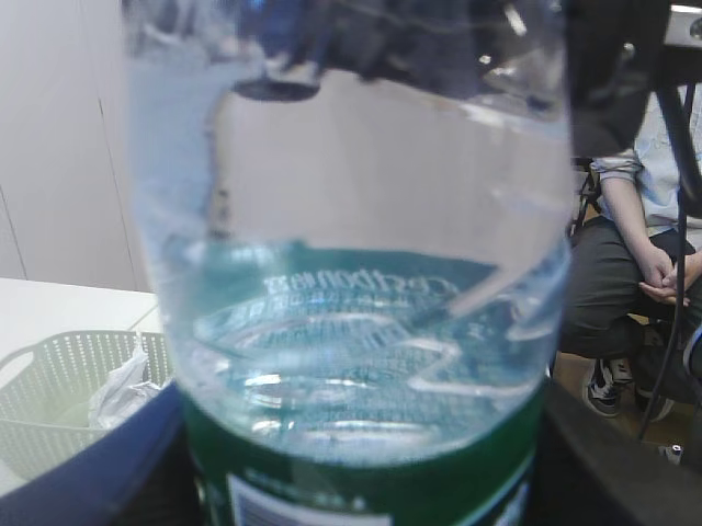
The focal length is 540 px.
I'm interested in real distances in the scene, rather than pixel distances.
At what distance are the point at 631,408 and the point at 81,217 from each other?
1.558 m

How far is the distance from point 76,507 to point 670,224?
150.2 cm

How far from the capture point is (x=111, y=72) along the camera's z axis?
1482mm

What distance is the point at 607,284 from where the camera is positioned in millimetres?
1271

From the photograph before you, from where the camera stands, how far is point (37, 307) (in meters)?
0.856

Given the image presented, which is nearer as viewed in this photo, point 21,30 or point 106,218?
point 21,30

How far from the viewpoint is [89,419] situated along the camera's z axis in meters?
0.556

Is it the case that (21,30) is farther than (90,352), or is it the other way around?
(21,30)

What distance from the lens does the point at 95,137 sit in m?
1.463

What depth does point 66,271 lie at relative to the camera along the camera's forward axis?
1.425 metres

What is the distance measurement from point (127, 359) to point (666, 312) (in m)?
1.226

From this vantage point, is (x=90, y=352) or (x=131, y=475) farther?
(x=90, y=352)

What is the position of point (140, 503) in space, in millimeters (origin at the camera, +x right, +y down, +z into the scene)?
(-28, 34, 72)

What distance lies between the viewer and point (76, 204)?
1.427 m

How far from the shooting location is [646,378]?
1.354 m

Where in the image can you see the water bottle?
(362, 329)

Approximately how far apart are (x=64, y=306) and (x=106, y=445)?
88.7cm

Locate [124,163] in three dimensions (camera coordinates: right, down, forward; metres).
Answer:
(-0.663, -0.234, 1.582)
